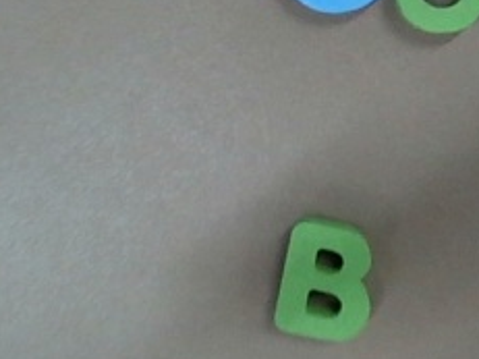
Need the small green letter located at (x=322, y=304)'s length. roughly 33 mm
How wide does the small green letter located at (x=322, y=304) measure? roughly 22 mm
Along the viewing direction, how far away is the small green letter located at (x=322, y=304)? roughly 224 mm
